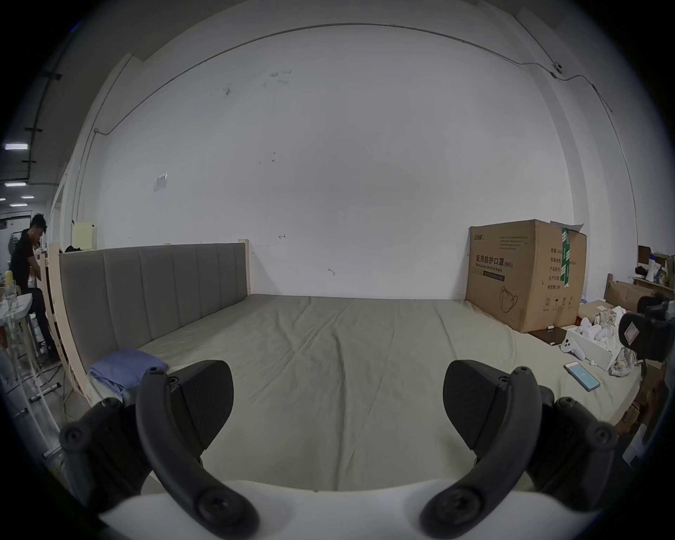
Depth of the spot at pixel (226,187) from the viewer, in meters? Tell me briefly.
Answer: Somewhere near 1.256 m.
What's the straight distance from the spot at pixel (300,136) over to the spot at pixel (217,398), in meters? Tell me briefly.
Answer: About 1.493 m, straight-line.
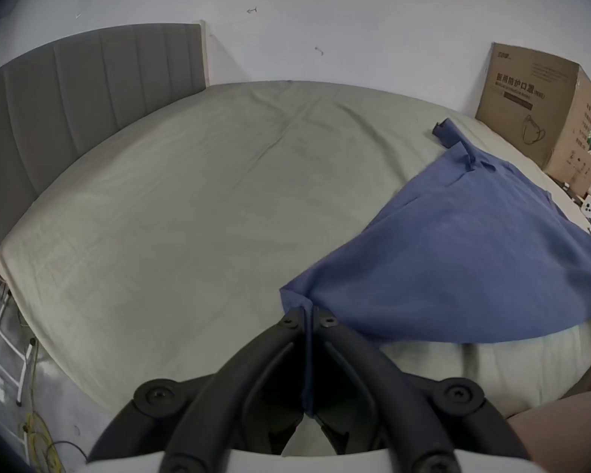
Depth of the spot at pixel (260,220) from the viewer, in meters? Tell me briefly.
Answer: Somewhere near 0.191 m.
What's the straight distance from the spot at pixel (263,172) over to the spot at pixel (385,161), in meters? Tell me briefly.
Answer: About 0.170 m, straight-line.
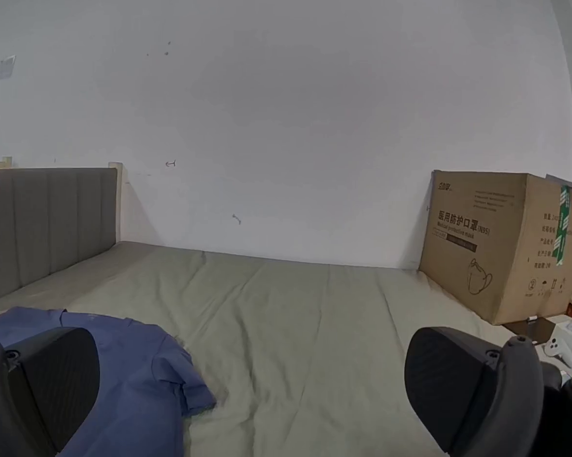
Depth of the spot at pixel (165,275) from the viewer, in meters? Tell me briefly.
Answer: Somewhere near 0.889 m.
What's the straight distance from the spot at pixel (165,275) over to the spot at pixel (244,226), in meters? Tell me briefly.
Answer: About 0.451 m, straight-line.
